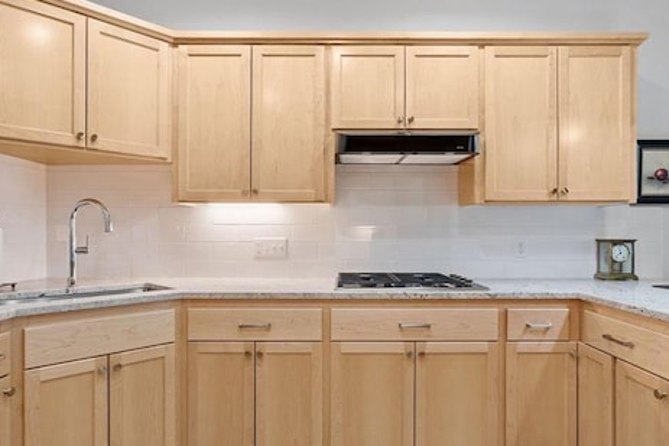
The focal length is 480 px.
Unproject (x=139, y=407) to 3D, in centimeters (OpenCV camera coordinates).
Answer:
(-87, 82, 212)

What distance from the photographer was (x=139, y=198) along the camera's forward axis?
2938 millimetres

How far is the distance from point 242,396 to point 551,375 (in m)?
1.47

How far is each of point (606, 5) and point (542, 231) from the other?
145 centimetres

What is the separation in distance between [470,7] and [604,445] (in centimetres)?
250

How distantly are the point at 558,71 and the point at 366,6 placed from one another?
120 centimetres

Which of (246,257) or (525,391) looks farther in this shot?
(246,257)

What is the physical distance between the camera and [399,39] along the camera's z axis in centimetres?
261

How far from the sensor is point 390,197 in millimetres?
2936

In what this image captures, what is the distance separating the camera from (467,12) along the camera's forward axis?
118 inches

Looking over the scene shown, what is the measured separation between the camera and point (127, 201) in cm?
293

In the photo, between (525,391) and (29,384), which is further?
(525,391)

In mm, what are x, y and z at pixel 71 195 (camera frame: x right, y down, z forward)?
(-1580, -163, 2927)

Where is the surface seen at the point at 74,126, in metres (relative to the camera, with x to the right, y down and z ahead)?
(-1.22, -0.45, 2.29)

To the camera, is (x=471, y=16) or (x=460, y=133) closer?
(x=460, y=133)

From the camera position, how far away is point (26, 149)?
7.70ft

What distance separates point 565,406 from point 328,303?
1.23 metres

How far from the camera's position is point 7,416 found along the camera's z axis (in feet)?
5.72

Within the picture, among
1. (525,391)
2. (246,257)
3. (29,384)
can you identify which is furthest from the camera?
(246,257)

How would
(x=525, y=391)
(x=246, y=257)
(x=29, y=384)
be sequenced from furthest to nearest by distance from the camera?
(x=246, y=257)
(x=525, y=391)
(x=29, y=384)

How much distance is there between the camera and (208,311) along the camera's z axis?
7.50 feet

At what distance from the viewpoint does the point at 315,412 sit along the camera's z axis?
226 centimetres

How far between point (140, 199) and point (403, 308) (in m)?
1.73
